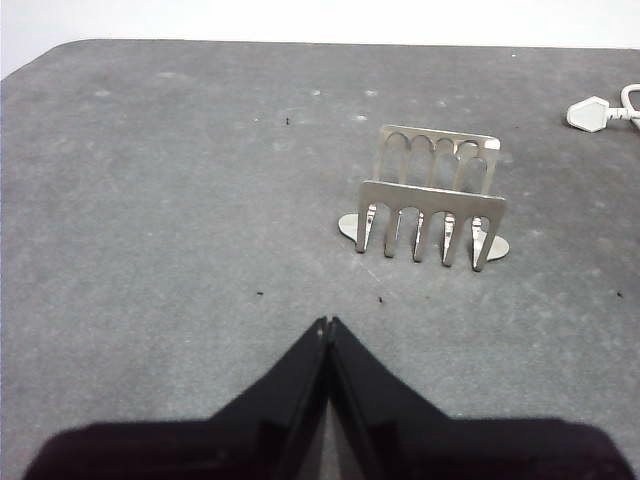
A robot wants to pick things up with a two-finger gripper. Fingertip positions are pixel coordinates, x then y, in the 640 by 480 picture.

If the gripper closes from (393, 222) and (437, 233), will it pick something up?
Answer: No

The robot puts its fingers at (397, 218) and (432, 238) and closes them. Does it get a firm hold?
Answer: No

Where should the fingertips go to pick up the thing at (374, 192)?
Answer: [[413, 241], [415, 215]]

